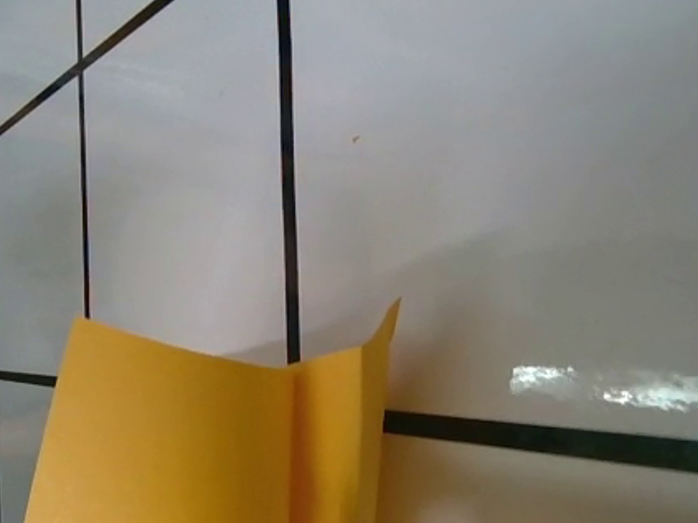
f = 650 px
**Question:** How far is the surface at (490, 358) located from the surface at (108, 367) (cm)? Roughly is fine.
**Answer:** about 6 centimetres

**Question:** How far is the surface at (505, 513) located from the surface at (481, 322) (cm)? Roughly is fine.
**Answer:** about 3 centimetres

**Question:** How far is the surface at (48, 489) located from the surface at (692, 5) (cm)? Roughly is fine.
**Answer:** about 12 centimetres

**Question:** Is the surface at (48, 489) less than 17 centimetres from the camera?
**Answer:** yes

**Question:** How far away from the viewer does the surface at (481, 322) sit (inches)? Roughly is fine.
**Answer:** about 4 inches

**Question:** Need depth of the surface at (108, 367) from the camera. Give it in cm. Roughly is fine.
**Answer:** about 11 centimetres

